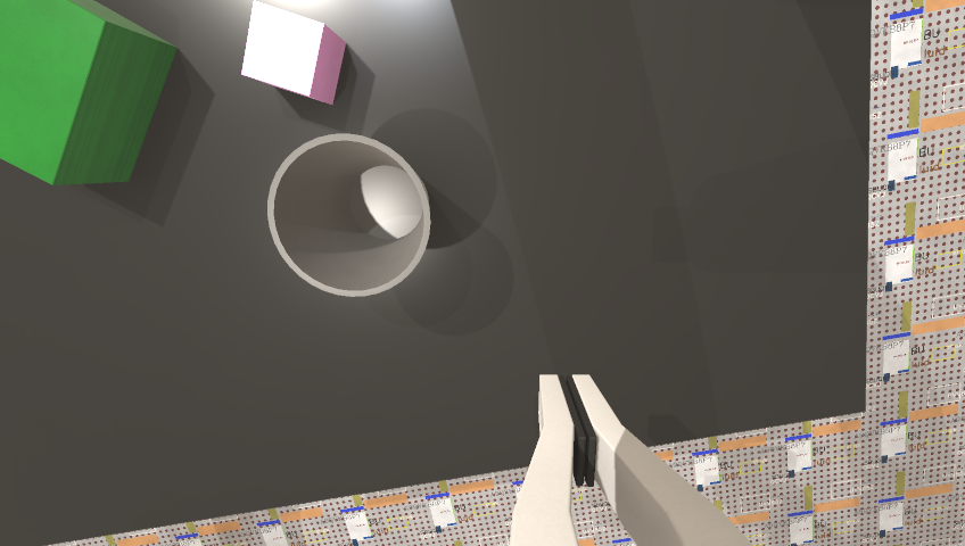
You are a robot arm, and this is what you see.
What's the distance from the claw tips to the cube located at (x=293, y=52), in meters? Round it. 0.22 m
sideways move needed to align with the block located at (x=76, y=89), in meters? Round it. 0.23 m left
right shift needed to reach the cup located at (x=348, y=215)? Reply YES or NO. NO
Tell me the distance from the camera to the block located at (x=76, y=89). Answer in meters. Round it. 0.22 m
